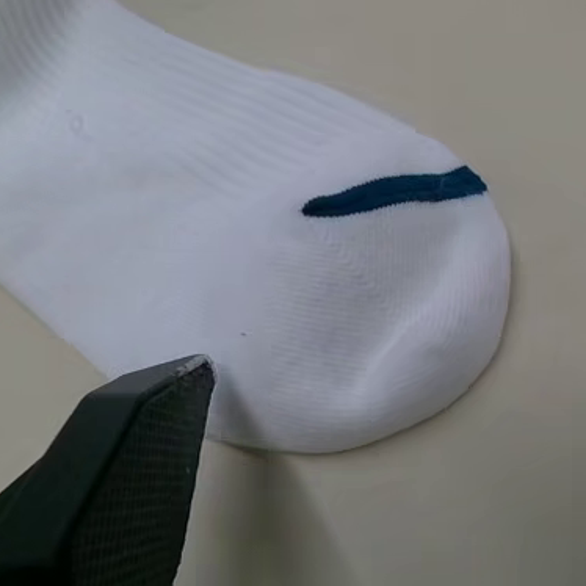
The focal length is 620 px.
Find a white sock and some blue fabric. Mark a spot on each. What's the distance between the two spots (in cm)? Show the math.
White sock: at (126, 173), depth ≈ 14.6 cm
Blue fabric: at (425, 188), depth ≈ 13.3 cm
Gap across the image ≈ 7.1 cm
Depth gap = 14.6 - 13.3 = 1.3 cm
Distance = √(gap across the image² + depth gap²) = √(7.1² + 1.3²) = 7.2 cm
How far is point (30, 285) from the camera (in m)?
0.13
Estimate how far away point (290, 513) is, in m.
0.11
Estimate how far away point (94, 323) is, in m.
0.13
